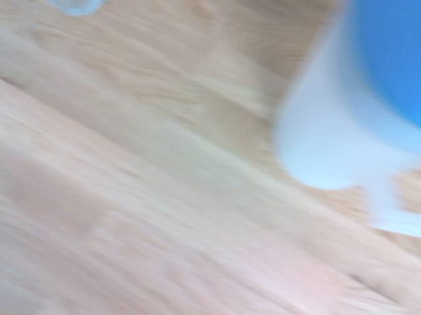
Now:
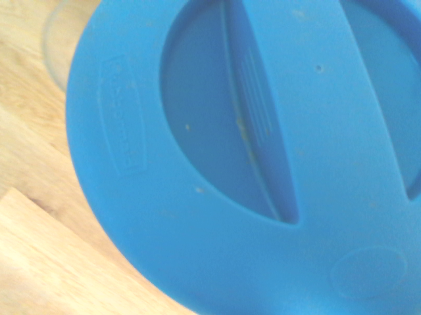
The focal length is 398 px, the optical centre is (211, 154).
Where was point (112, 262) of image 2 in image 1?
[60, 114]
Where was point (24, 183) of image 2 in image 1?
out of view
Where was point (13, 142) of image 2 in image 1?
out of view
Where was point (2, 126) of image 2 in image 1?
out of view
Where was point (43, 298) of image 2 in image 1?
[6, 150]
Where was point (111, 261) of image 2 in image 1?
[60, 113]
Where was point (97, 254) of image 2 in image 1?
[46, 109]
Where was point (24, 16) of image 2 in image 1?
out of view
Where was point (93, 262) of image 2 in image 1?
[45, 116]
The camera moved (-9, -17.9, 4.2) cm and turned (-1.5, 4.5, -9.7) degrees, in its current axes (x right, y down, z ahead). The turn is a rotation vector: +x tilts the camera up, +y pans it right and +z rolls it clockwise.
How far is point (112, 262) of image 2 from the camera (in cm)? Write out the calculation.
Match in image 1: (60, 114)
Lens distortion: small
Without the rotation = (60, 114) rotated by (1.5, -4.5, 9.7) degrees = (33, 73)
Disparity in y = 73 − 262 = -189 px
Pixels from centre = 73 − 154 = -81 px
Depth = (focal length × move down − pixels from centre × move ahead) ÷ disparity = (398 × (-17.9) − (-81) × 4.2) ÷ (-189) = (-7124.2 − (-340.2)) ÷ (-189) = -6784 ÷ (-189) = 35.9 cm
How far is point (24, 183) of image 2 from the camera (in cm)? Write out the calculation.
Match in image 1: out of view, so can't triangulate
Depth by eye ≈ 36.3 cm
